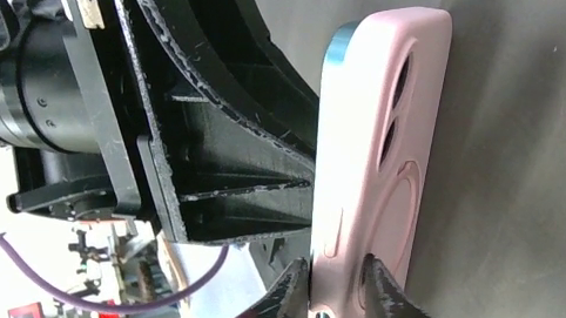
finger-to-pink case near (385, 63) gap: 6.7 centimetres
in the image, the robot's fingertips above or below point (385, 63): below
